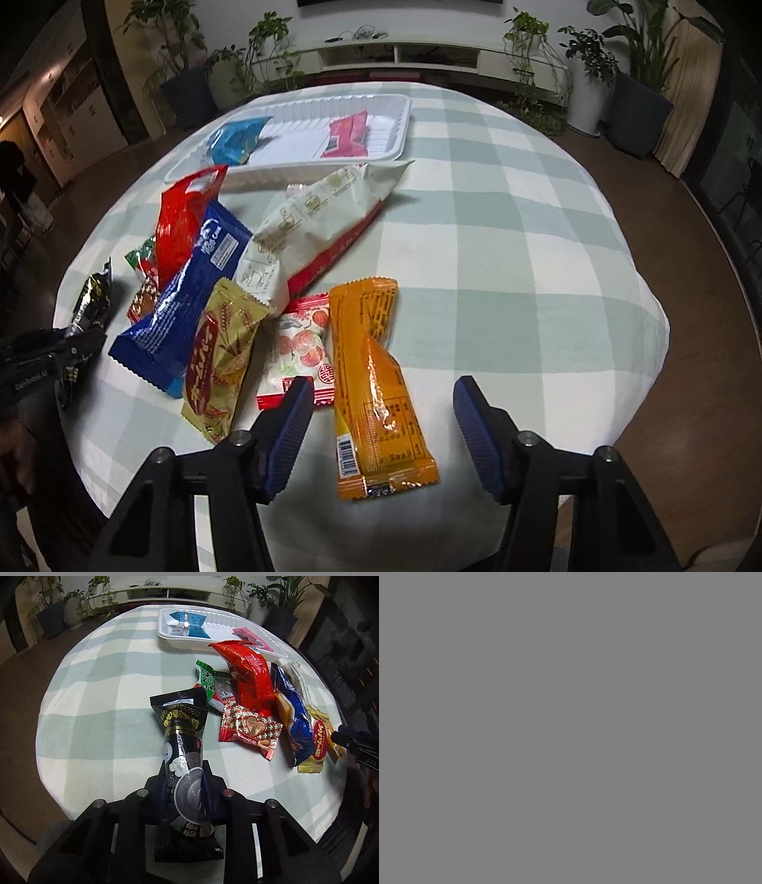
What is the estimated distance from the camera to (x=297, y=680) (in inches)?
6.92

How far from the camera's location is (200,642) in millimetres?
200

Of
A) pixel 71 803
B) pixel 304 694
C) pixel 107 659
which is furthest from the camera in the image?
pixel 107 659

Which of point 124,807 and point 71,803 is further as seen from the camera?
point 71,803

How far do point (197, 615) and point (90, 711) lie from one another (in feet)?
0.857

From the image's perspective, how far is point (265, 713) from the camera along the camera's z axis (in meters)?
0.169

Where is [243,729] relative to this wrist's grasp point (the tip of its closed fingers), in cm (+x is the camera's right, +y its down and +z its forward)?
(6.0, -3.3, 1.0)

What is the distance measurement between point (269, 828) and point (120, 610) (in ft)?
7.067

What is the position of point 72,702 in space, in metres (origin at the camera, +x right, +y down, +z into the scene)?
(-0.141, -0.032, 0.141)

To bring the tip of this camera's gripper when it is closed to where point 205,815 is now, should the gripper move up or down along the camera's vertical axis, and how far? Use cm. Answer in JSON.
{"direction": "down", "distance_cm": 2.1}

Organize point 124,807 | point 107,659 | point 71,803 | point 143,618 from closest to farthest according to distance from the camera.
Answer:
point 124,807 → point 71,803 → point 107,659 → point 143,618

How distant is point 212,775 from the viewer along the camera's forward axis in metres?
0.094

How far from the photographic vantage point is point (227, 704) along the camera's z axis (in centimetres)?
15.4

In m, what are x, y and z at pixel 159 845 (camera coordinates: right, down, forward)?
(-0.016, 0.073, 0.067)

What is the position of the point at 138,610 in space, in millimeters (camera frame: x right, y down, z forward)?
(-143, -357, 322)

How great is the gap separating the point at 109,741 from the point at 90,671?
0.120 meters

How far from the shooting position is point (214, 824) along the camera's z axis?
64 mm

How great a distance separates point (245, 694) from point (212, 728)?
0.056 meters

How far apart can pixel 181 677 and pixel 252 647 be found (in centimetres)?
10.7

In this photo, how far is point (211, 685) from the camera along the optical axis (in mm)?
155

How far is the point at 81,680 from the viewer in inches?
6.24

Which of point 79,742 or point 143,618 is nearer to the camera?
point 79,742

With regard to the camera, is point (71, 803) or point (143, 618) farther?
point (143, 618)

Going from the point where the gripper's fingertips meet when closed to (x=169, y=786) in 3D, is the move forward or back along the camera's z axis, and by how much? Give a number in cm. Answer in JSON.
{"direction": "back", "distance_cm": 4.0}

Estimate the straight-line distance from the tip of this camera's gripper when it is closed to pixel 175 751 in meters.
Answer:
0.034

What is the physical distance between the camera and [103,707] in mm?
143

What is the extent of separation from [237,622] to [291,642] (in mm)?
2342
